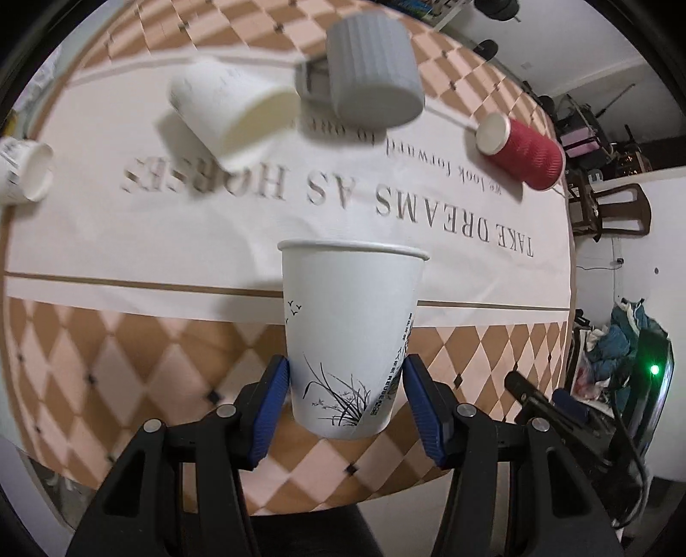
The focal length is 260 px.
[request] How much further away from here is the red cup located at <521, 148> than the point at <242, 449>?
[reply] 15.6 centimeters.
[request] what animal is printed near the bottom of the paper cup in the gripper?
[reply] it's not an animal down there, it's a drawing of dark grass.
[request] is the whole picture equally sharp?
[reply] no, the left side of the table looks blurrier than the middle.
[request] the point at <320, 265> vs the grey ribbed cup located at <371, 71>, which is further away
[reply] The grey ribbed cup located at <371, 71>.
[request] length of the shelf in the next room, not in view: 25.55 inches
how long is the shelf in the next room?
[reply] 25.55 inches
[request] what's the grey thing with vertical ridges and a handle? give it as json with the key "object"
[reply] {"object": "mug"}
